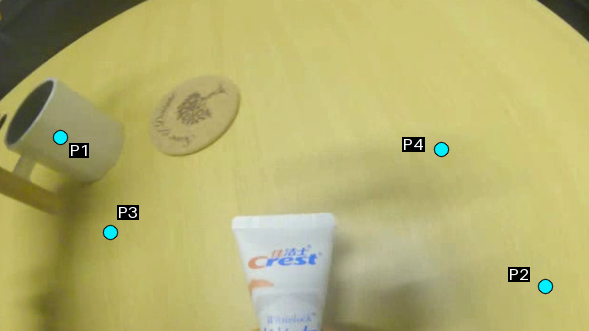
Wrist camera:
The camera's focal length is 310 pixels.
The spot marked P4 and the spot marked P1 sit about 29.4 centimeters from each other.
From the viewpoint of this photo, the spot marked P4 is 19.6 centimeters away.
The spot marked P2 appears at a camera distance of 13.3 centimeters.
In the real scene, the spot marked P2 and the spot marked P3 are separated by 34.7 centimeters, point to point.
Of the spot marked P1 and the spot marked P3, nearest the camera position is the spot marked P1.
